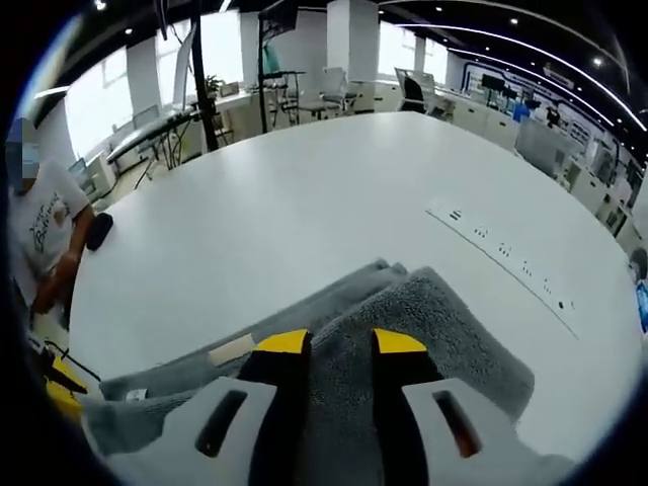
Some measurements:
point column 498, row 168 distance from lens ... 40.0 centimeters.
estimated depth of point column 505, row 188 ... 33.0 centimeters.
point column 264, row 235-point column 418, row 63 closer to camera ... Point column 264, row 235.
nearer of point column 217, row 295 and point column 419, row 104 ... Point column 217, row 295.
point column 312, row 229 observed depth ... 24.0 centimeters.
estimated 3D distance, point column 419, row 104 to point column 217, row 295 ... 242.2 centimeters.
